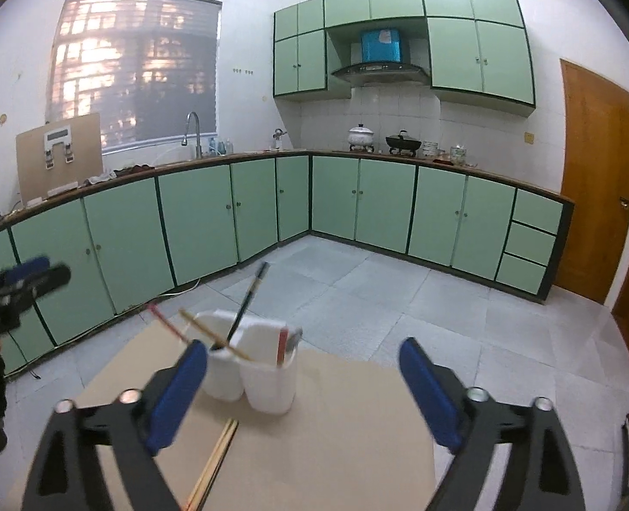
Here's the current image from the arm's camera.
- Locate a tan table with one point. If something is missing from the image, reply absent.
- x=346, y=448
